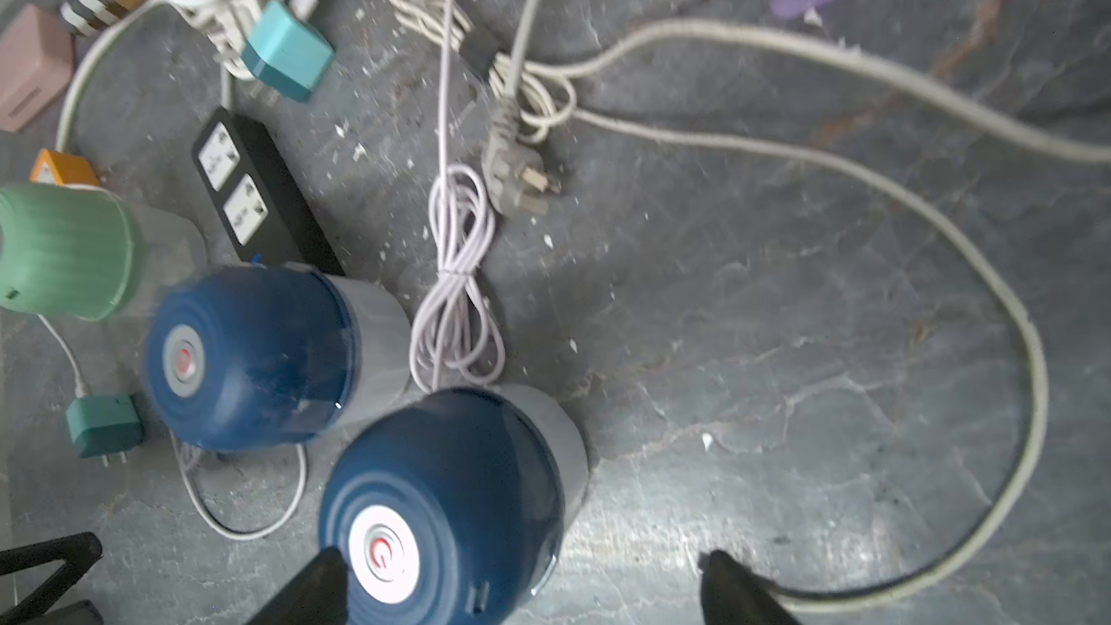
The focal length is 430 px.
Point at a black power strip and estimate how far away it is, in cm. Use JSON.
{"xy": [244, 172], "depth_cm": 31.2}
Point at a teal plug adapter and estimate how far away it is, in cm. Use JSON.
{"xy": [287, 54], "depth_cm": 29.1}
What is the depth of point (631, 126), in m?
0.217
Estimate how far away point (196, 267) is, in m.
0.355
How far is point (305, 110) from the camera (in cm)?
32.7
